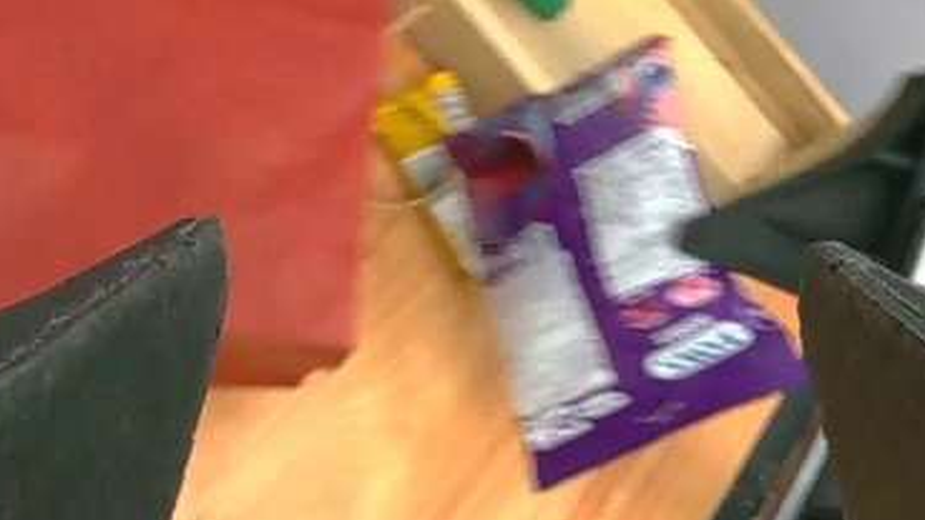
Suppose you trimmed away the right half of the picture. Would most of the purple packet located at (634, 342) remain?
No
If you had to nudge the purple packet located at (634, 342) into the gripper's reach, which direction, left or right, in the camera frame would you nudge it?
Left
